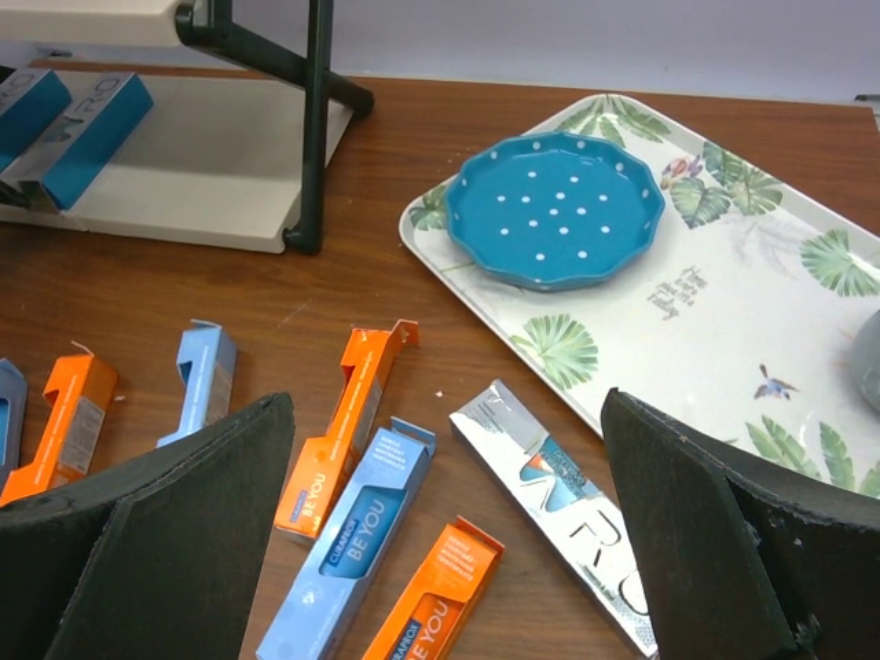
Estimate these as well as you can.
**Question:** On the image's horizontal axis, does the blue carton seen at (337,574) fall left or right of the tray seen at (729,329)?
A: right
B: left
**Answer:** B

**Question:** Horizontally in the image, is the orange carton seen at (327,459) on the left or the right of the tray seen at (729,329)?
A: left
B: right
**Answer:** A

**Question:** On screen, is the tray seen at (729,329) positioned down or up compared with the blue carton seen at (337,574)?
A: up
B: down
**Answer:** A

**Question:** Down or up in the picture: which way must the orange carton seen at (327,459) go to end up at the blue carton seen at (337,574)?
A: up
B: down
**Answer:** B

